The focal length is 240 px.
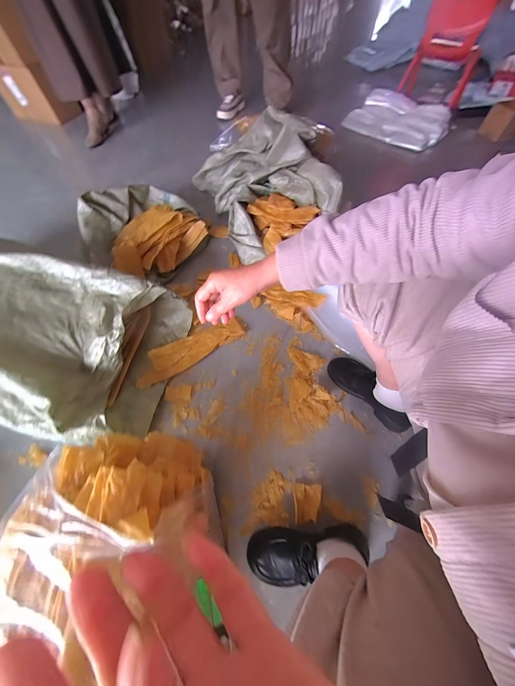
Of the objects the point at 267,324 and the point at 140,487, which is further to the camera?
the point at 267,324

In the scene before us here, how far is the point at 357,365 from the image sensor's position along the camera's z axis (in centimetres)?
71.2

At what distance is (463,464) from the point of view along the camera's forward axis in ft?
0.62

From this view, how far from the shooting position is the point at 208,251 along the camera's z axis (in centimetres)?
99.9

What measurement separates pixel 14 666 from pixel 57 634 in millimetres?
280

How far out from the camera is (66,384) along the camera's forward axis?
593mm

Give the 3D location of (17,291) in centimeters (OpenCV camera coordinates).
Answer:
(-60.2, -13.0, 61.0)

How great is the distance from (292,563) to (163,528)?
1.050 ft

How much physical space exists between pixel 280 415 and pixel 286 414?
0.051 ft

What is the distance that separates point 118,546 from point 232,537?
0.35 metres

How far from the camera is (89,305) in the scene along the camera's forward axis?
0.66 meters

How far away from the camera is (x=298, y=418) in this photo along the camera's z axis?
0.66 m

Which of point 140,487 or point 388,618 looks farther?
point 140,487

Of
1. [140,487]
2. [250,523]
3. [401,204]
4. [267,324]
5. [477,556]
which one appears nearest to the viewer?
[477,556]

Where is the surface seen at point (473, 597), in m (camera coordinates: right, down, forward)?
(0.138, 0.162, 0.156)

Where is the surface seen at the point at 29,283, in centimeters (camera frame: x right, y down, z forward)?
(-59.1, -15.6, 63.0)

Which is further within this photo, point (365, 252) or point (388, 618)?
point (365, 252)

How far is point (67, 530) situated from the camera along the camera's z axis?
0.28 m

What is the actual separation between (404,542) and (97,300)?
80.2 cm

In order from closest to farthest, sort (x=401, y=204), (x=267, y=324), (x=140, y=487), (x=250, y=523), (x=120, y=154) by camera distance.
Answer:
(x=401, y=204) → (x=140, y=487) → (x=250, y=523) → (x=267, y=324) → (x=120, y=154)

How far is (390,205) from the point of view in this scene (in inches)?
11.25

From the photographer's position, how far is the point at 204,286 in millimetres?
381

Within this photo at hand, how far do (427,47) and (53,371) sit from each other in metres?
2.49
